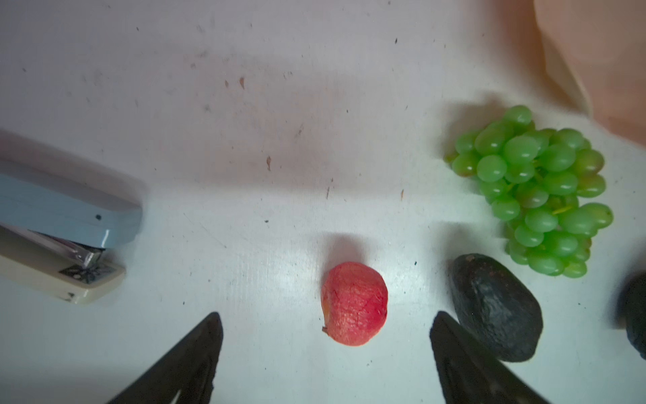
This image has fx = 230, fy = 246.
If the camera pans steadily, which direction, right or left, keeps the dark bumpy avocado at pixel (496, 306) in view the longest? right
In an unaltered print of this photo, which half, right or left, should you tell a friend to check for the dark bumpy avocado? right
